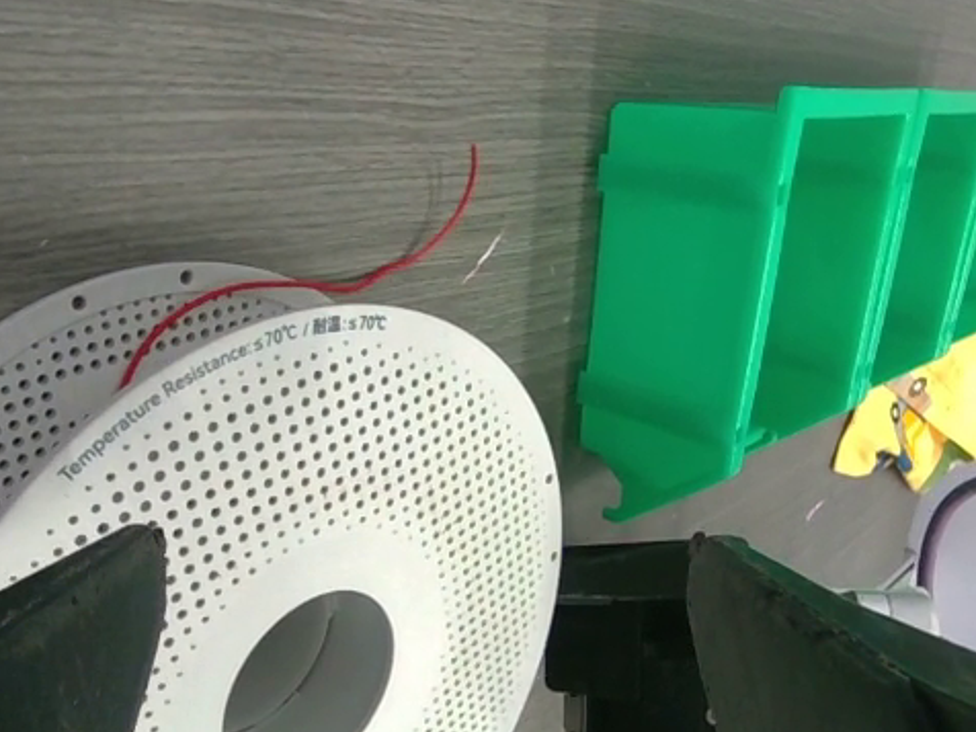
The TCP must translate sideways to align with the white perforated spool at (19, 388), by 9.9 cm to the left.
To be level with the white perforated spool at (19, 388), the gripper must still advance 6.4 cm.
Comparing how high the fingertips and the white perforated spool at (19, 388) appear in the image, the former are lower.
